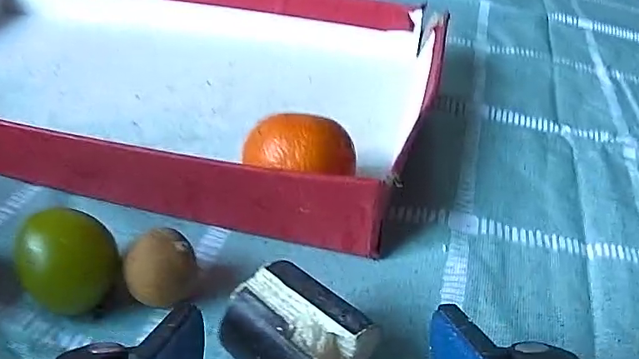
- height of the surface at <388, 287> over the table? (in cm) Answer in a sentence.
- It's 0.0 cm up.
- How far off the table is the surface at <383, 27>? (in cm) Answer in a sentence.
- Its height is 2.1 cm.
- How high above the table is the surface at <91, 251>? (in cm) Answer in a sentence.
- Its height is 2.5 cm.
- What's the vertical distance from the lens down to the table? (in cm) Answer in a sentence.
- It's 15.3 cm up.
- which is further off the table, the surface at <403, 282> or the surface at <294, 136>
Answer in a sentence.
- It's the surface at <294, 136>.
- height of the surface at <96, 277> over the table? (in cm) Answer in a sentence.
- It's 1.8 cm up.
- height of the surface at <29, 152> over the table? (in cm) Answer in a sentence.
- Its height is 2.0 cm.
